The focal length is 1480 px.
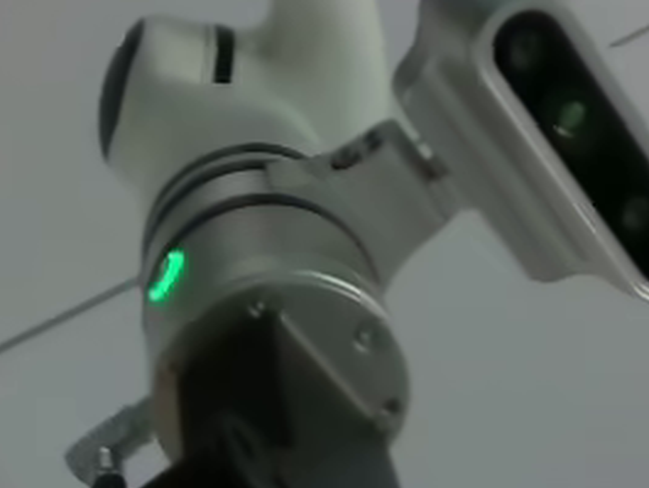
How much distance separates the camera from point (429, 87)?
36.7 cm

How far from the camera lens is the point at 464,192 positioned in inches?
15.12

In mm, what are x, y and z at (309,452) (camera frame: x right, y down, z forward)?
(-3, 41, 292)

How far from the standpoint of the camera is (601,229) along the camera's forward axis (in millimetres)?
367

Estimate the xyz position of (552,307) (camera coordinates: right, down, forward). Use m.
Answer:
(0.130, 0.036, 0.847)

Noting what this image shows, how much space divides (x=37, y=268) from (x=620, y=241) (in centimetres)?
52.3

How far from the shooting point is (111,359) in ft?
2.782

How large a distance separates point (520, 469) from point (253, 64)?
0.444 m

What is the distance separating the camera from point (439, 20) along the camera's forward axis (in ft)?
1.198

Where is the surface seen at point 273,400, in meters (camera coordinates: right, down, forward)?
(-0.011, 0.033, 0.306)

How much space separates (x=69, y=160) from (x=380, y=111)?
384 mm

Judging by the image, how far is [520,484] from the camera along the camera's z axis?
0.862 metres

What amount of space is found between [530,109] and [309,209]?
2.48 inches

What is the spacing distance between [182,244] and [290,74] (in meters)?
0.117

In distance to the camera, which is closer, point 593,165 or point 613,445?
point 593,165

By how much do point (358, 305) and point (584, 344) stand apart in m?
0.527

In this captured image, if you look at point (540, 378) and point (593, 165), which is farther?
point (540, 378)

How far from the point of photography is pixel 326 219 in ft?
1.249

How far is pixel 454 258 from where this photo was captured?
33.06 inches

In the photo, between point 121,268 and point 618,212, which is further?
point 121,268

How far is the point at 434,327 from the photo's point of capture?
845 millimetres
